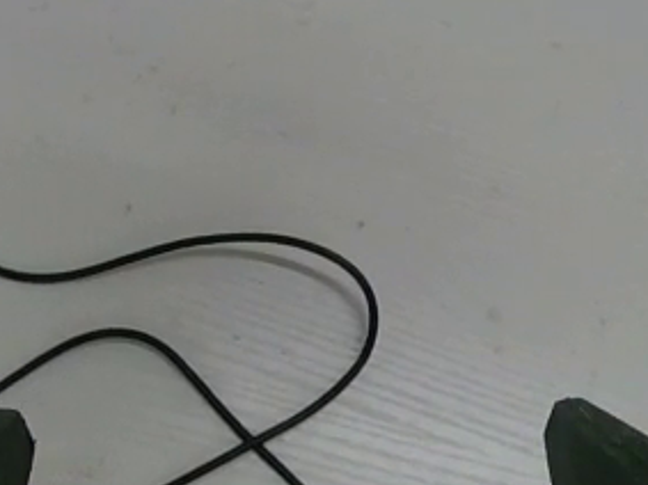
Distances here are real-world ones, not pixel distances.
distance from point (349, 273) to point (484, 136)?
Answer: The distance is about 0.083 m.
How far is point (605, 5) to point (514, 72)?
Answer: roughly 0.055 m
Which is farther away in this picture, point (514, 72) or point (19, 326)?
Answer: Point (514, 72) lies farther out.
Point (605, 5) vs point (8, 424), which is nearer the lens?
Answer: Point (8, 424) sits closer.
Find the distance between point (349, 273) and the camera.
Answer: Somewhere near 0.334 m.
